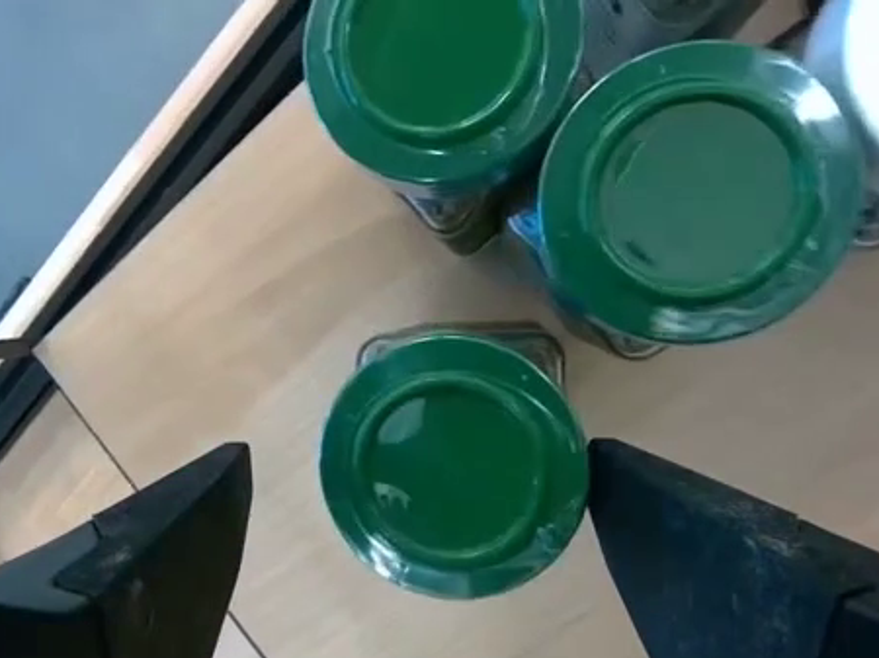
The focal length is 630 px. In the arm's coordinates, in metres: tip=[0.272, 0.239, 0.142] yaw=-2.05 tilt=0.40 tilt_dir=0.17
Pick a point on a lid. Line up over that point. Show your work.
Lid: pixel (452, 455)
Going straight down, the gripper lands at: (412, 466)
Offset right in the picture ~ 0.008 m
Offset up in the picture ~ 0.004 m
Picture right, in the arm's axes = (cos(yaw), sin(yaw)) = (cos(-2.05), sin(-2.05)) = (-0.461, -0.887)
Picture up, in the arm's axes = (-sin(yaw), cos(yaw)) = (0.887, -0.461)
Move = offset right * picture right + offset up * picture up = 0.008 * (-0.461, -0.887) + 0.004 * (0.887, -0.461) = (0.000, -0.009) m
Goal = tip + move = (0.272, 0.239) + (0.000, -0.009) = (0.272, 0.230) m
Distance to move = sqrt(0.000**2 + (-0.009)**2) = 0.009 m
Already lined up (within 0.02 m)? 0.009 < 0.02, so yes
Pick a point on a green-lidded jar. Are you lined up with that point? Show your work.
Green-lidded jar: pixel (438, 77)
Going straight down, the gripper lands at: (412, 466)
Offset right in the picture ~ 0.006 m
Offset up in the picture ~ 0.062 m
Picture right, in the arm's axes = (cos(yaw), sin(yaw)) = (cos(-2.05), sin(-2.05)) = (-0.461, -0.887)
Picture up, in the arm's axes = (-sin(yaw), cos(yaw)) = (0.887, -0.461)
Move = offset right * picture right + offset up * picture up = 0.006 * (-0.461, -0.887) + 0.062 * (0.887, -0.461) = (0.052, -0.034) m
Goal = tip + move = (0.272, 0.239) + (0.052, -0.034) = (0.324, 0.205) m
Distance to move = sqrt(0.052**2 + (-0.034)**2) = 0.062 m
Lined up (within 0.02 m)? 0.062 >= 0.02, so no
